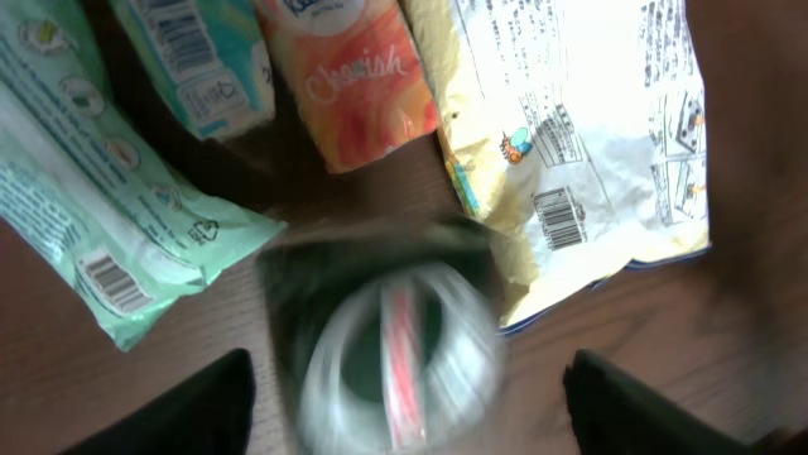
Compared with the teal packet near 195,37, which side edge of the frame is the orange packet near 337,39 closer to, right or left?
Answer: right
Counting pixel rows from the top of the image, which of the teal packet near 195,37 or the green packet near 139,239 has the higher row index?
Answer: the green packet
Which side of the frame, right or left, holds the green packet near 139,239?
Answer: left
Scanning this photo from bottom to top, which do you reach first, the orange packet near 337,39 or the green packet near 139,239?
Answer: the green packet
With left and right reversed by mistake, which of the teal packet near 195,37 or the orange packet near 337,39 would be picked as 'the one on the right'?
Answer: the teal packet
